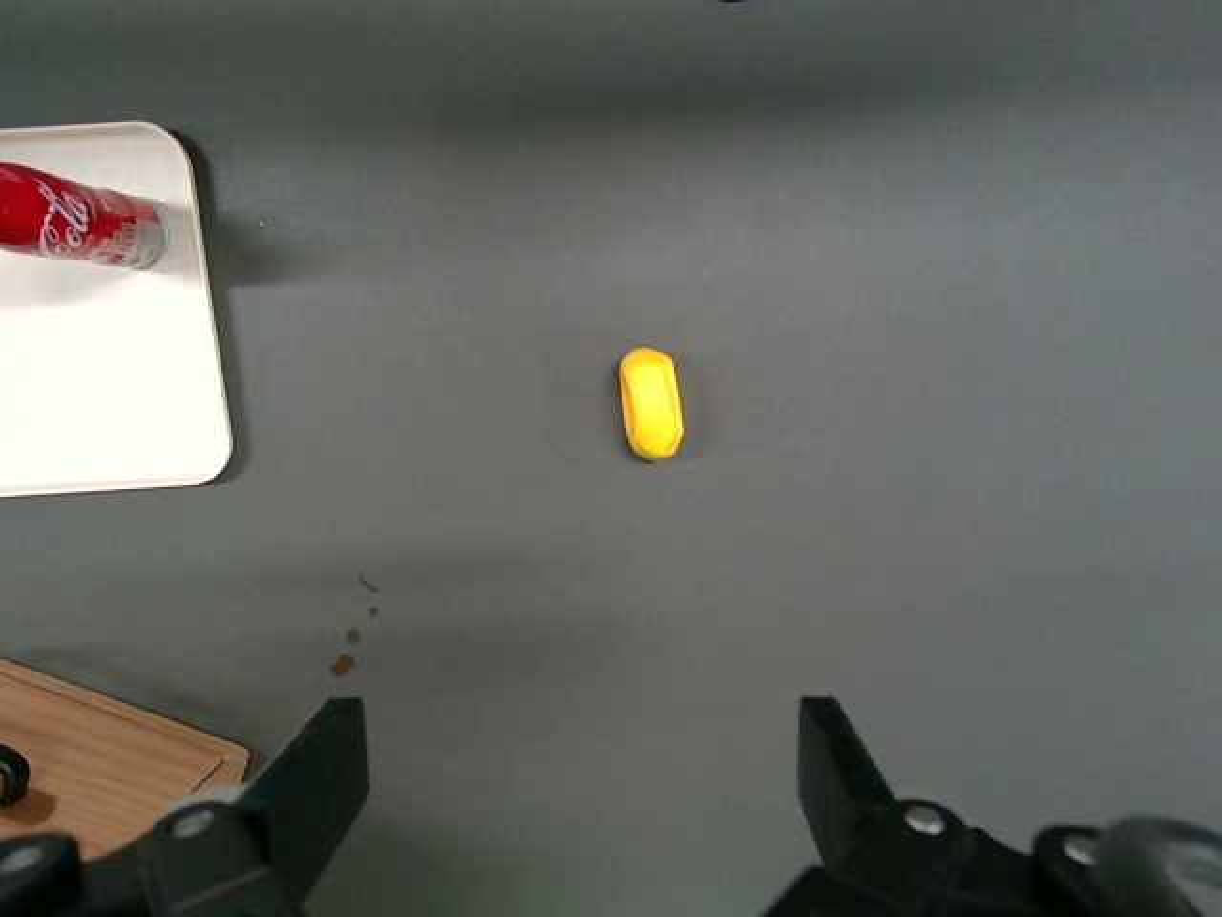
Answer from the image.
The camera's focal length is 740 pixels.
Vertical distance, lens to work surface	567 mm.
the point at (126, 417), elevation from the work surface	0 mm.
